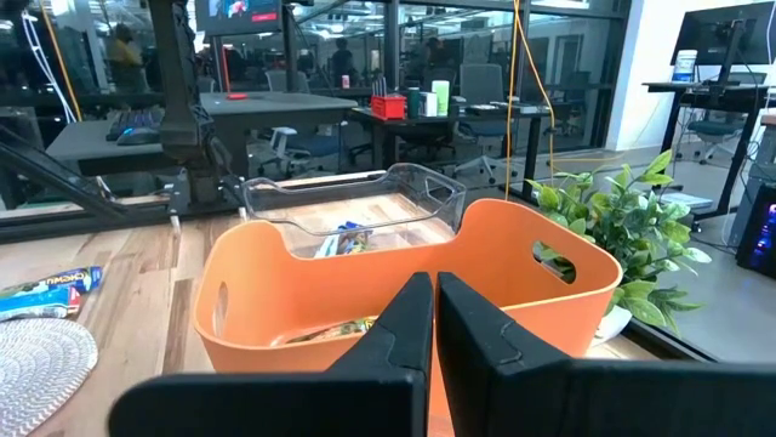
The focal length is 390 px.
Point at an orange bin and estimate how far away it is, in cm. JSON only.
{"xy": [275, 295], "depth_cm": 36.5}
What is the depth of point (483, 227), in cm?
40.8
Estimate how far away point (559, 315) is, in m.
0.241
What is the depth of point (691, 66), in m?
2.698
